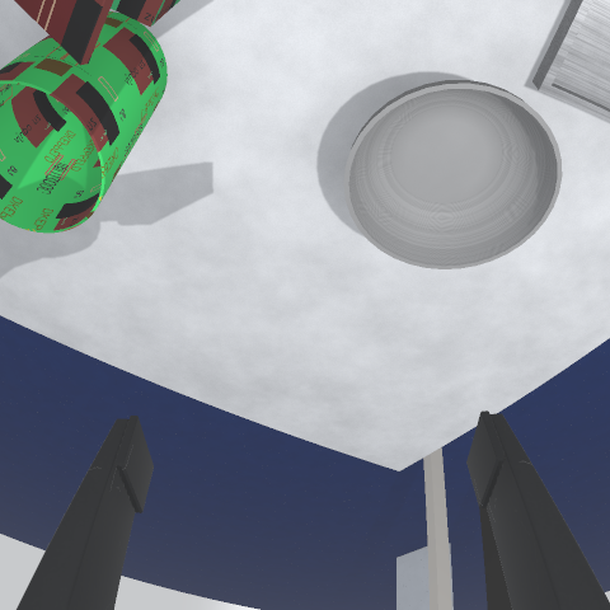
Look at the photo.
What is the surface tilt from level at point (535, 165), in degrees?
52°
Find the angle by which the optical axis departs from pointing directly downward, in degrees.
46°
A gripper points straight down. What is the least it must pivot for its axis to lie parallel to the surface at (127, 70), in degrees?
1°
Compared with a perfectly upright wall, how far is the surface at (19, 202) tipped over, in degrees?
0°
